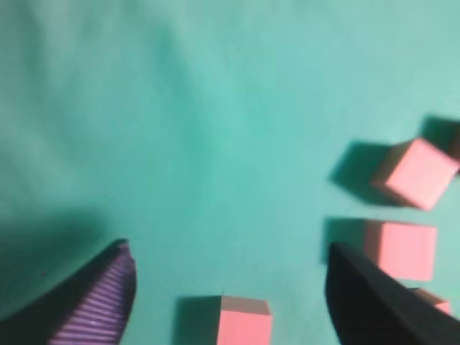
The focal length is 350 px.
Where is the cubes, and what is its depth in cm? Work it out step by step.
Pixel: (400, 249)
Edges: (360, 246), (434, 253)
Size in the image = √((434 - 360)² + (253 - 246)²) = 74 px
Actual size ≈ 4.2 cm
Distance = focal length · actual size / size in the image = 350 · 4.2 / 74 = 19.9 cm
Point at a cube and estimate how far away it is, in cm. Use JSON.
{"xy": [244, 320], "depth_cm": 19.9}
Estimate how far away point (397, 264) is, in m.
0.197
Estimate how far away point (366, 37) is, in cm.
23.3
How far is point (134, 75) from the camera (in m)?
0.235
